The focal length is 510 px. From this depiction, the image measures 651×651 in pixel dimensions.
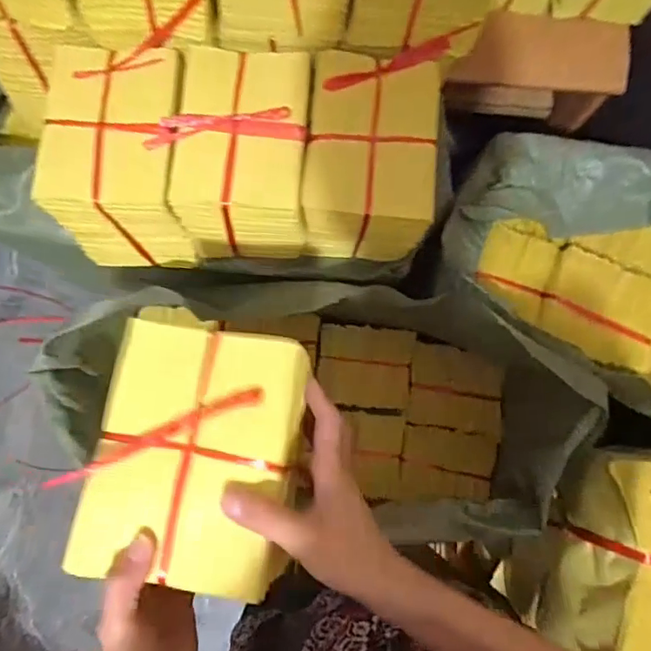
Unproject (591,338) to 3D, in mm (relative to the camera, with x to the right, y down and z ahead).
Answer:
(311, 15, 597)

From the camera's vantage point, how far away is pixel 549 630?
0.598 m

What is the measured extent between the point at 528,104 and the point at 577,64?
0.361 feet

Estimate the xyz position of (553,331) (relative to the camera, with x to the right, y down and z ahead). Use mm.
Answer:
(271, 7, 606)

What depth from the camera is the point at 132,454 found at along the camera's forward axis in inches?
12.68

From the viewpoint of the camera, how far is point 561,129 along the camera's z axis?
79.4cm

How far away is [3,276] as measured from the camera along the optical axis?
1.319 metres

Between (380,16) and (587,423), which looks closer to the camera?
(380,16)

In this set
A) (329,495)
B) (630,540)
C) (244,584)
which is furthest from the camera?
(630,540)

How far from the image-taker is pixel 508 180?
1.947 ft

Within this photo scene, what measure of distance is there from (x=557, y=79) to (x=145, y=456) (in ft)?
2.352

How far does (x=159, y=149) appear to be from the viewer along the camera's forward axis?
46.7cm

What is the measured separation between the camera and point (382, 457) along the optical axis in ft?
2.378

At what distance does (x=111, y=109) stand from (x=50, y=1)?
0.102 metres

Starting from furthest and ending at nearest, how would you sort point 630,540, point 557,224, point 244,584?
point 557,224 > point 630,540 > point 244,584

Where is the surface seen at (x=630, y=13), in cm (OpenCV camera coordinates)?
(38.5, -39.4, 64.5)

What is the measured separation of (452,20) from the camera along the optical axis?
0.466m

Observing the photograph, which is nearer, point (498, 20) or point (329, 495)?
point (329, 495)

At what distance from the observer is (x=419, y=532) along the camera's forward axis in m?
0.549

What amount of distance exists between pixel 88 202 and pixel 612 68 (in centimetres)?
66.6

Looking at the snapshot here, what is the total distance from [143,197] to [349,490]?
312mm

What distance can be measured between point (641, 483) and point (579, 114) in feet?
1.743
